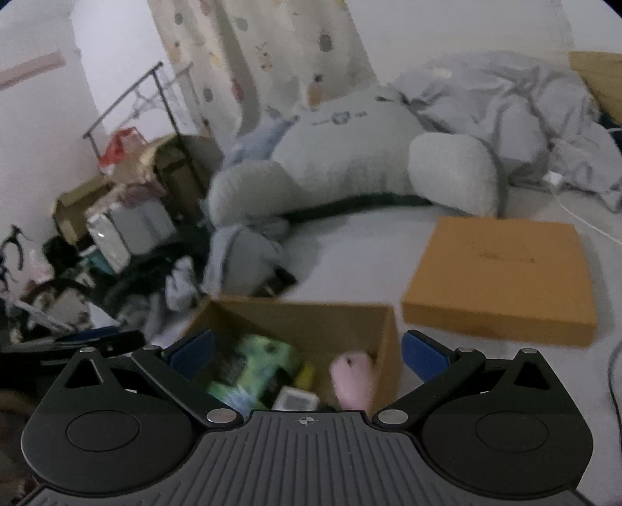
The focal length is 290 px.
rumpled duvet (x, y):
(524, 116)
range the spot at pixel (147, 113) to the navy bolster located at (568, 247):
Not in this picture
camera range to the spot at pixel (126, 60):
142.8 centimetres
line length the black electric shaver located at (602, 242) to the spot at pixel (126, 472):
No black electric shaver in view
